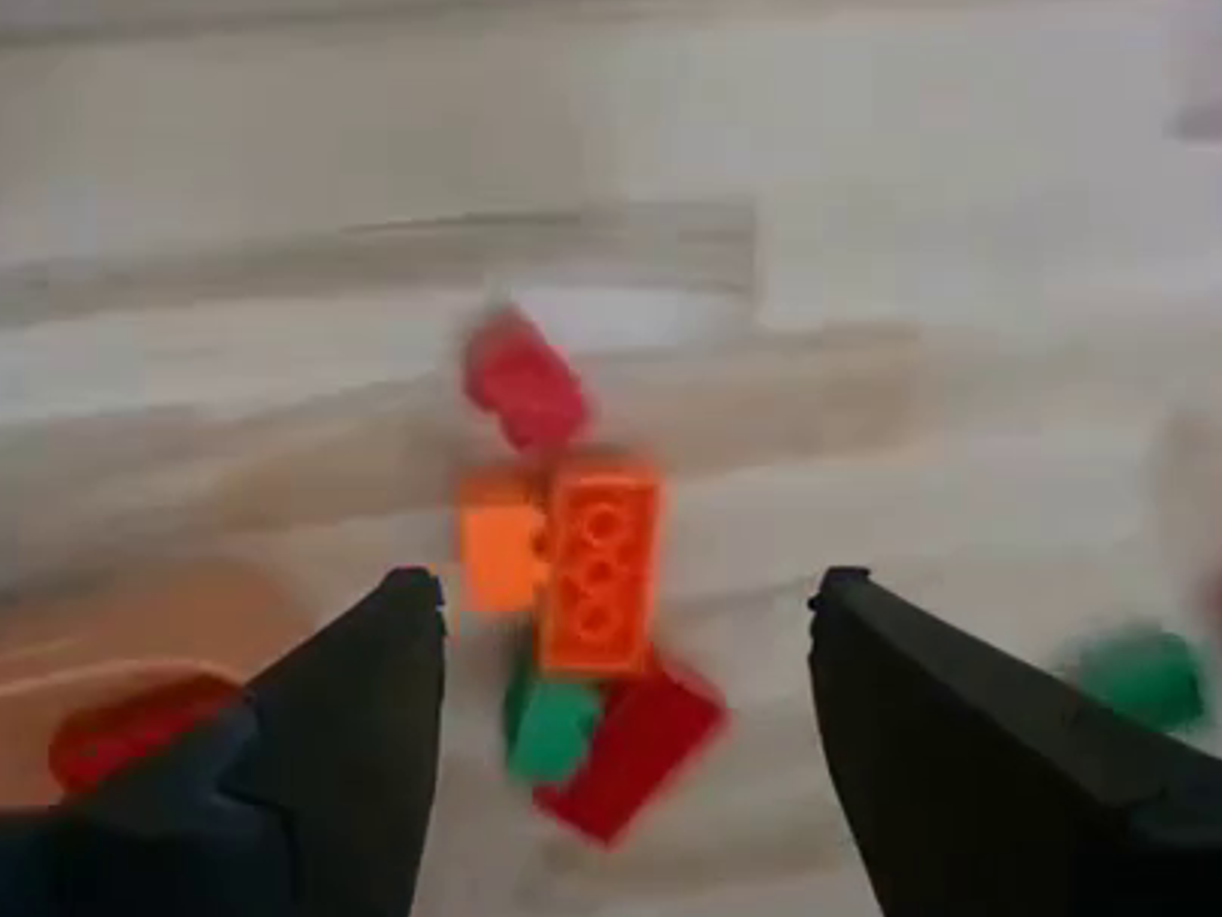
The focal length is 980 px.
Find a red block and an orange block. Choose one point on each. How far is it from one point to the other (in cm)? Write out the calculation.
Red block: pixel (527, 376), depth ≈ 27.6 cm
Orange block: pixel (594, 558), depth ≈ 28.9 cm
Difference in the image plane ≈ 5.6 cm
Depth difference = 28.9 - 27.6 = 1.3 cm
Straight-line distance = √(difference in the image plane² + depth difference²) = √(5.6² + 1.3²) = 5.7 cm
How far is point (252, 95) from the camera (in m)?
0.258
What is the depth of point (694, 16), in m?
0.266
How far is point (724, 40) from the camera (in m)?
0.269
